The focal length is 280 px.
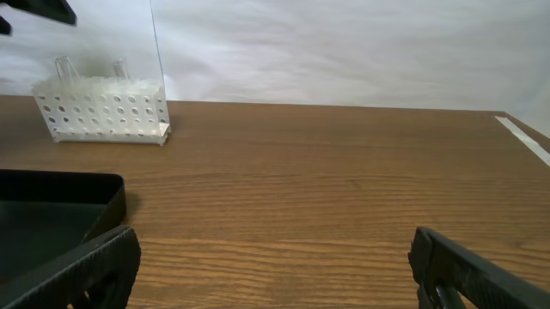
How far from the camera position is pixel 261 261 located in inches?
11.27

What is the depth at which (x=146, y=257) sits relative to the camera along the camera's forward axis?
28.5cm

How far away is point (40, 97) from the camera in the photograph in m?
0.421

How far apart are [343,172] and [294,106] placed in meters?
0.239

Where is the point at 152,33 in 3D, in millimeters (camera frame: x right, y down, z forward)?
(-236, -241, 545)

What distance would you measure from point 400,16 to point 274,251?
0.494 m

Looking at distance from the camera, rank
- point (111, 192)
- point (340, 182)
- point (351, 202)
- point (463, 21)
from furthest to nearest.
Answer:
point (463, 21) > point (340, 182) > point (351, 202) > point (111, 192)

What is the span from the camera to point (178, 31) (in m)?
0.543

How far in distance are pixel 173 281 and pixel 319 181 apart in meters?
0.225

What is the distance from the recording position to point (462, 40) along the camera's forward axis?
551 mm

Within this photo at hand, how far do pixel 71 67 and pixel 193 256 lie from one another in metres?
0.511

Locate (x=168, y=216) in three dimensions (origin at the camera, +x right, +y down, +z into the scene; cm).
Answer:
(-12.4, 7.0, 33.2)

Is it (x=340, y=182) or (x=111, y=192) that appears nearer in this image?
(x=111, y=192)

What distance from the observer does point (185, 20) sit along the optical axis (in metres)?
0.532

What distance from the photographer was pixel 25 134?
1.562ft

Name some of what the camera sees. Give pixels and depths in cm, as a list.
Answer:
- rack (102, 112): 43.2 cm
- pale wall (345, 51): 56.5 cm

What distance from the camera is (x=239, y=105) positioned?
2.001 feet

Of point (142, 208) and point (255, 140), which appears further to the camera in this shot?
point (255, 140)
